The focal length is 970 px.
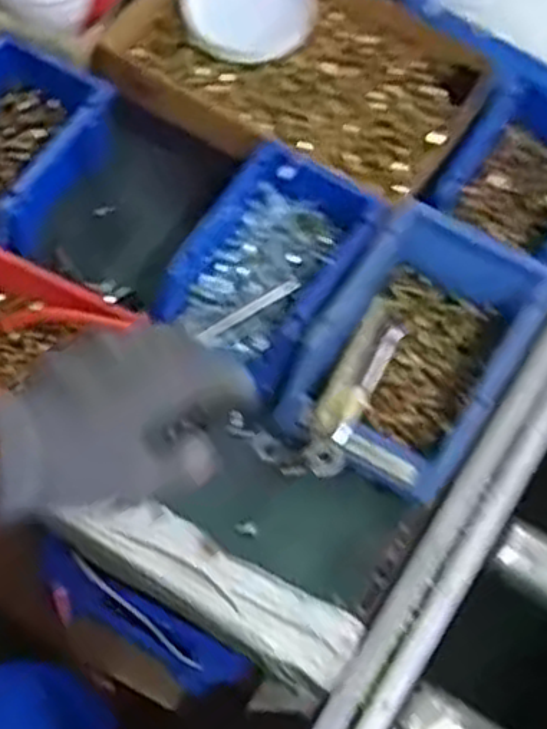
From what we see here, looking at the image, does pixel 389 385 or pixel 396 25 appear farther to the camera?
pixel 396 25

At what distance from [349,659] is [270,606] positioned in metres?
0.068

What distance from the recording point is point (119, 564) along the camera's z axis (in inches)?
24.65

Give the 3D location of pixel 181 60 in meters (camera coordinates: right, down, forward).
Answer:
(-0.075, -0.237, 0.801)

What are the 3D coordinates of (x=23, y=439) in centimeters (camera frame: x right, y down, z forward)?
(-11.8, 3.5, 44.8)

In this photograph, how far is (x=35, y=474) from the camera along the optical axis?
453 mm

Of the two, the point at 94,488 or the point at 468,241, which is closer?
the point at 94,488

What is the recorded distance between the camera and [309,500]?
0.694 metres

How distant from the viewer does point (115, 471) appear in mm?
478

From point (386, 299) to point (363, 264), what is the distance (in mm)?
53

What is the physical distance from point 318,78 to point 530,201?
0.637 ft

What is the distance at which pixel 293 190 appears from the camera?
73.9 centimetres

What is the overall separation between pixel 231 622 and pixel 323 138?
0.385 meters

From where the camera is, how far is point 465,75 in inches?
31.84

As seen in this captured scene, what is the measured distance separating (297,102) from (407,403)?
0.266 meters

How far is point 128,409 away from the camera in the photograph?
472mm

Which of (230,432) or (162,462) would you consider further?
(230,432)

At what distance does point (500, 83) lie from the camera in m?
0.774

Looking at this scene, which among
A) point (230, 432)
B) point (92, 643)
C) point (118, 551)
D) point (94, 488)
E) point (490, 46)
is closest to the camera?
point (94, 488)

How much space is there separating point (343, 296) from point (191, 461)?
216mm

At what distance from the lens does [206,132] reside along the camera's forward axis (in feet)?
2.496

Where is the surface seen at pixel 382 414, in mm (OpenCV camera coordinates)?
(77, 37, 702)

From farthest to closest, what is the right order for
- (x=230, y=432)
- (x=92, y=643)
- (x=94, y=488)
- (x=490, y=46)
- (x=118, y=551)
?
(x=92, y=643) → (x=490, y=46) → (x=230, y=432) → (x=118, y=551) → (x=94, y=488)
